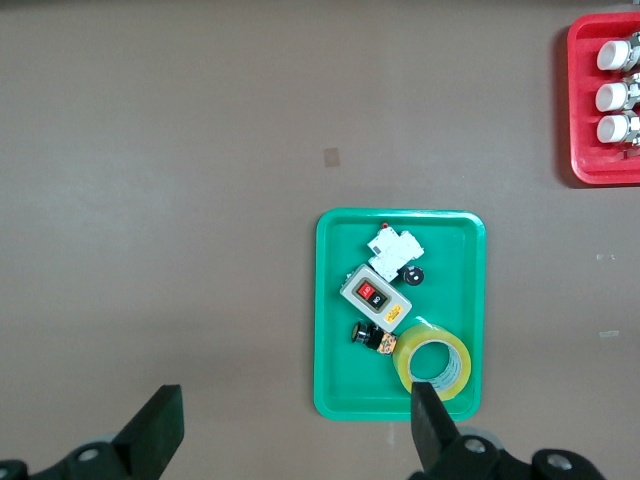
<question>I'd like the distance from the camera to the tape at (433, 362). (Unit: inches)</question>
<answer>25 inches</answer>
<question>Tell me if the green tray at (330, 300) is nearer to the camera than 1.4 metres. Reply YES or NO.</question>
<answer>YES</answer>
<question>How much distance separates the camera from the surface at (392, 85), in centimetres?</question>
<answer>62 centimetres</answer>
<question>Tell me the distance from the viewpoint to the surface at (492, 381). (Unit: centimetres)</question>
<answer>63 centimetres</answer>
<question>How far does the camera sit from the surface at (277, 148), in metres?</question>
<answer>0.62 metres</answer>
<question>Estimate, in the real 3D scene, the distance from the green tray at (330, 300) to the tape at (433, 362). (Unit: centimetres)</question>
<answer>20 centimetres</answer>
